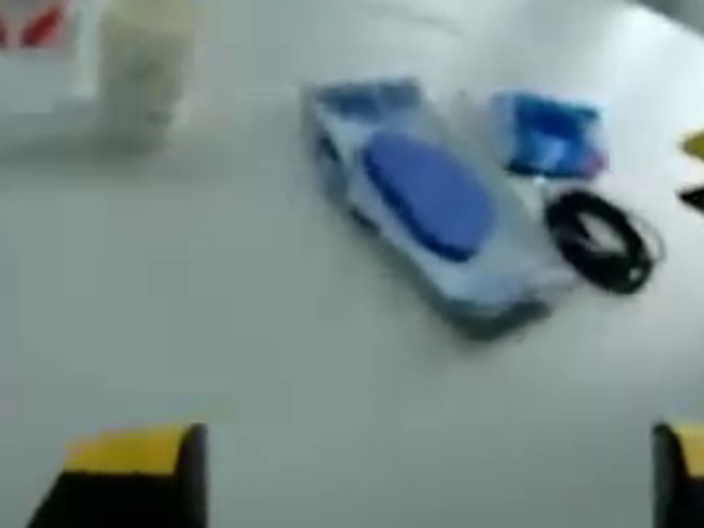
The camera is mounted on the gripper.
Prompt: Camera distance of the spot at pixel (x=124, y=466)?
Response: I'd say 9cm.

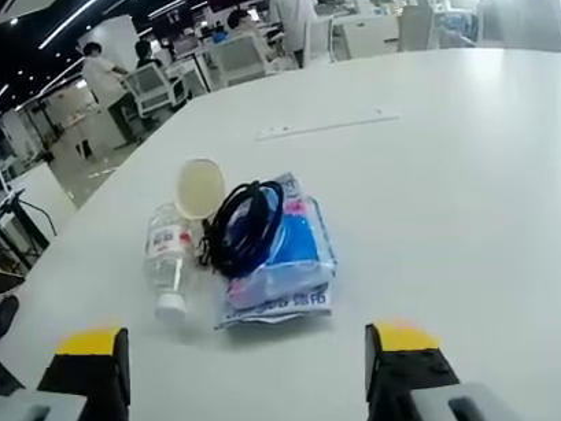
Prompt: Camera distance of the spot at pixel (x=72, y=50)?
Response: I'd say 371cm.

